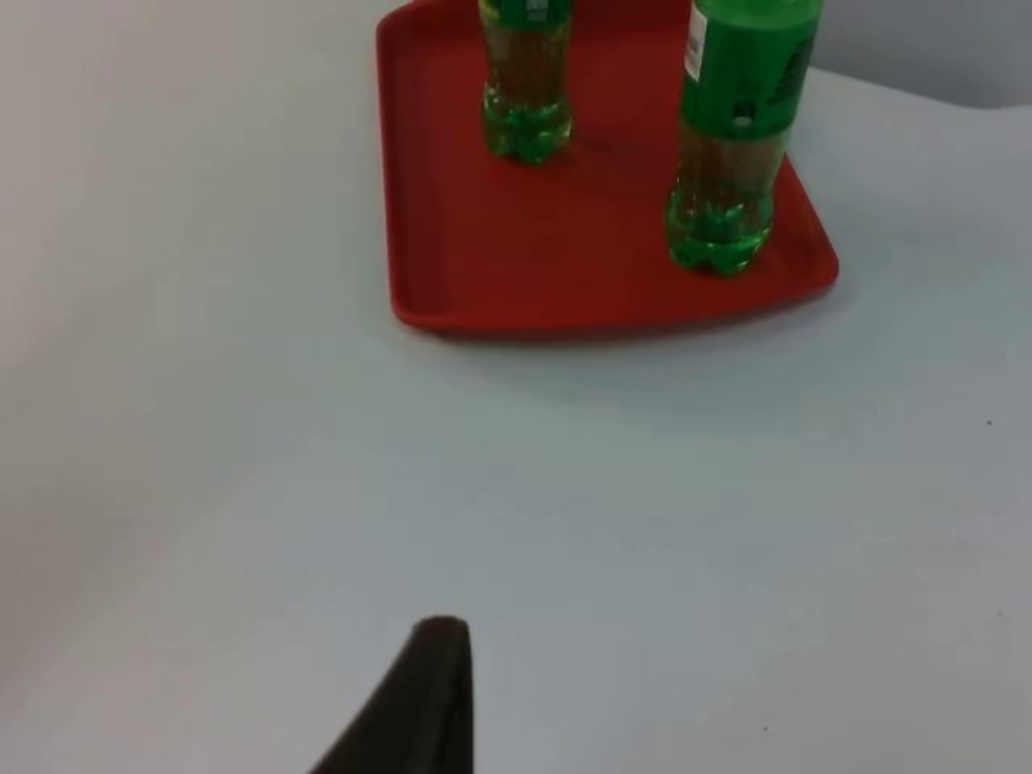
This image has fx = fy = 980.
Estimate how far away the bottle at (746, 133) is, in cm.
49.5
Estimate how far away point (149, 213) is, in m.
0.632
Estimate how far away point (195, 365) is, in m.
0.542
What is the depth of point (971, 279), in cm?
56.7
